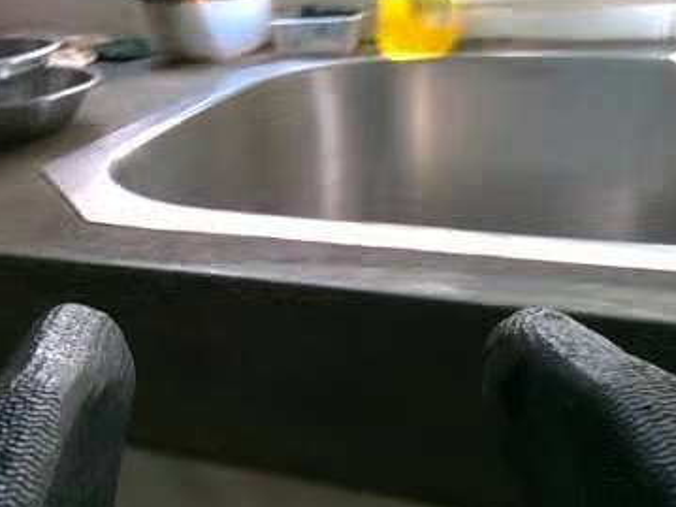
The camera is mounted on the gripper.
please estimate depth for the spot at x=548, y=338
3.7 in
How far from the camera would you say the spot at x=611, y=117 is?
26.4 in
please estimate depth for the spot at x=27, y=72
16.5 in
From where the camera is, is the spot at x=194, y=487 the more distant one compared to the spot at x=174, y=23?
Nope
